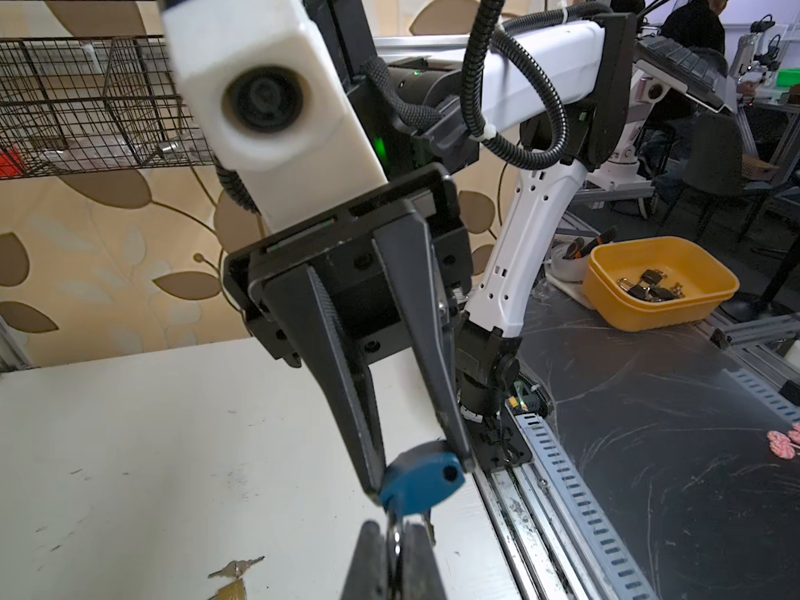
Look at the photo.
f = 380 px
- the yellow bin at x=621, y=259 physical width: 255 millimetres
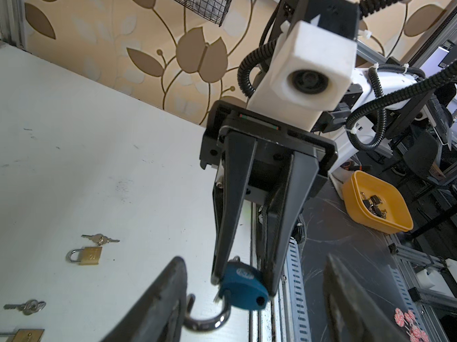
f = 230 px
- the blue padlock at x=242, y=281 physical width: 23 millimetres
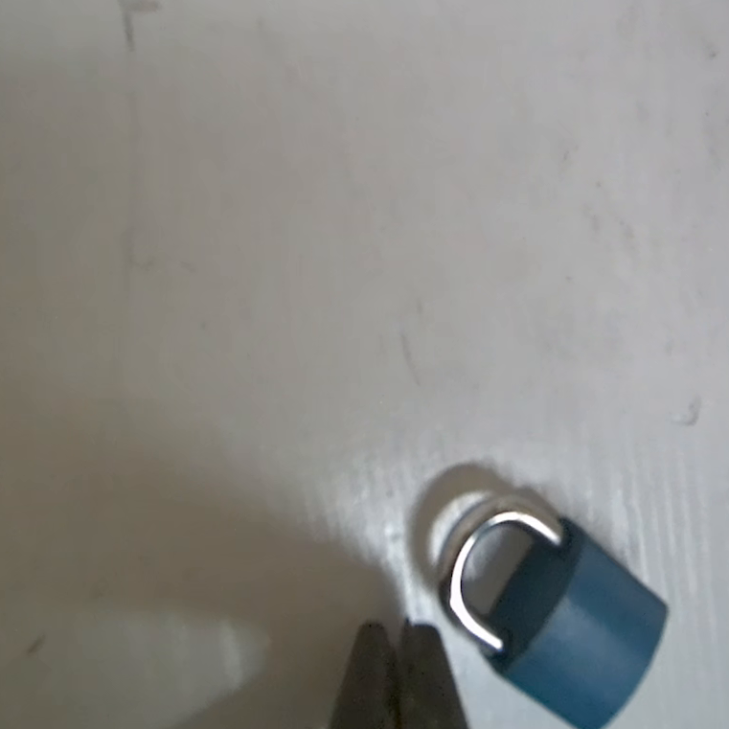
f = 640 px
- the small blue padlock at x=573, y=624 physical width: 24 millimetres
